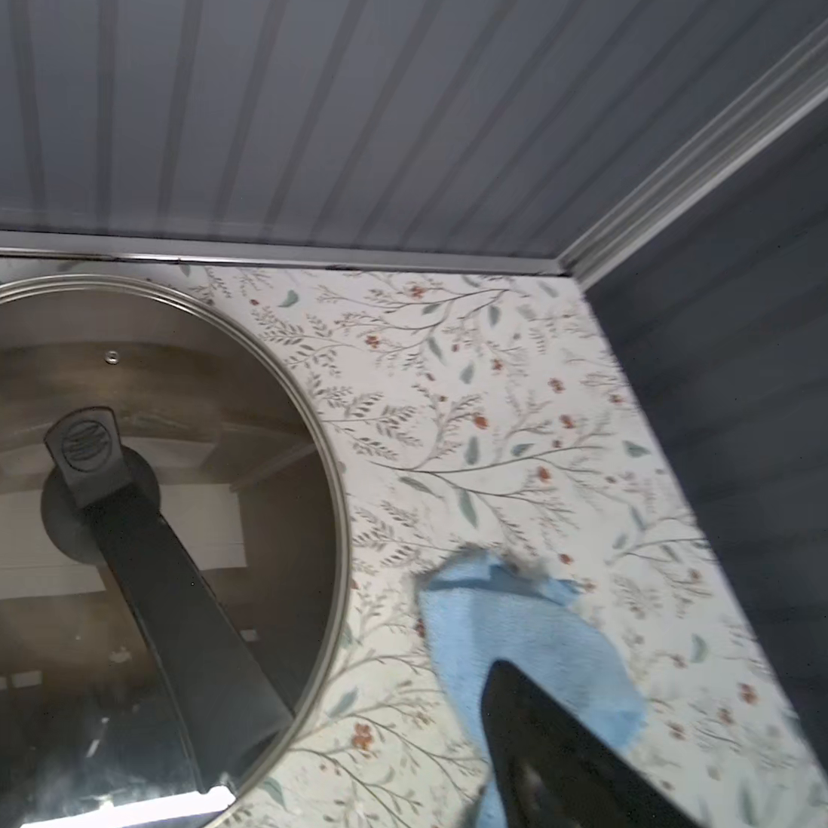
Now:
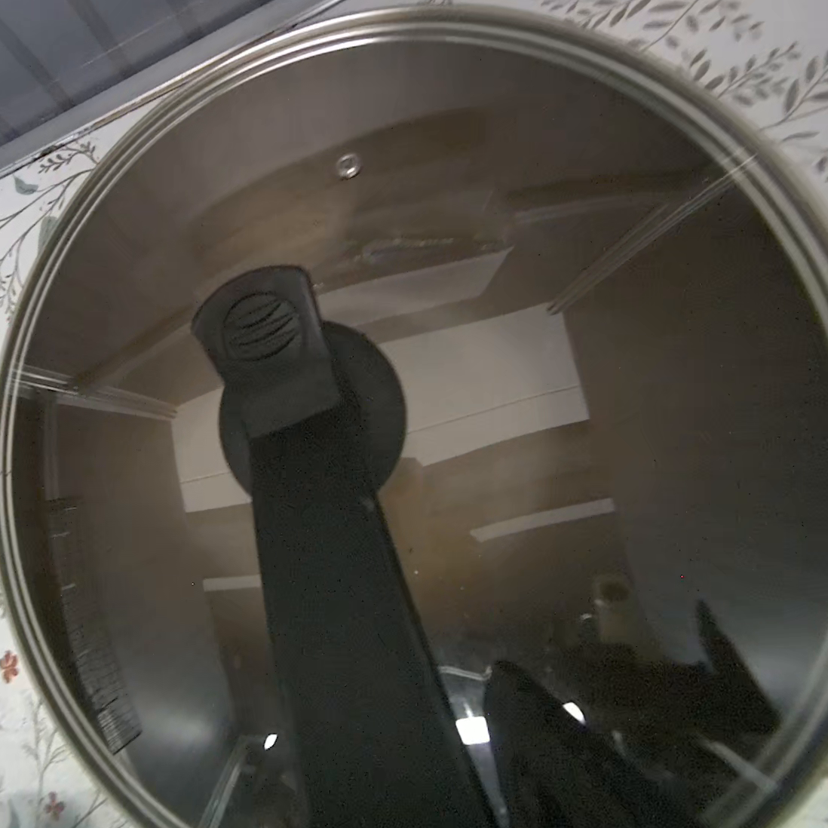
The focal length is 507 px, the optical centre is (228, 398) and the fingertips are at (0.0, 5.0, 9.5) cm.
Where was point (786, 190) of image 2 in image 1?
[334, 456]
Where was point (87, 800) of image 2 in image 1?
out of view
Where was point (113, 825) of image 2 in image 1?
out of view
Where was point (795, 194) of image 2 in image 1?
[338, 459]
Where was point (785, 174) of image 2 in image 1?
[337, 447]
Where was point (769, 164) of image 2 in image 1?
[330, 442]
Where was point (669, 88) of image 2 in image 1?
[297, 391]
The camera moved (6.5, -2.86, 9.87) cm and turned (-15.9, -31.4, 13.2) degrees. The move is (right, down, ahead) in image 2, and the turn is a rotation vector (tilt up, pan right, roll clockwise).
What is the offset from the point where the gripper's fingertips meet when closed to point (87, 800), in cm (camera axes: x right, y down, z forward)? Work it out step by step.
In image 1: out of view, so can't triangulate
Estimated depth ≈ 29.1 cm
Right of the camera ≈ -8.1 cm
Down from the camera ≈ 21.6 cm
Offset = (right, down, depth) − fingertips = (-8.1, 21.6, 29.1) − (0.0, 5.0, 9.5) = (-8.1, 16.6, 19.6) cm
Between the fingers? no
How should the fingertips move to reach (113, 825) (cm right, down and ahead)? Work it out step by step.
In image 1: out of view, so can't triangulate
Estimated depth ≈ 28.4 cm
Right of the camera ≈ -6.5 cm
Down from the camera ≈ 22.4 cm
Offset = (right, down, depth) − fingertips = (-6.5, 22.4, 28.4) − (0.0, 5.0, 9.5) = (-6.5, 17.4, 18.9) cm
Between the fingers? no
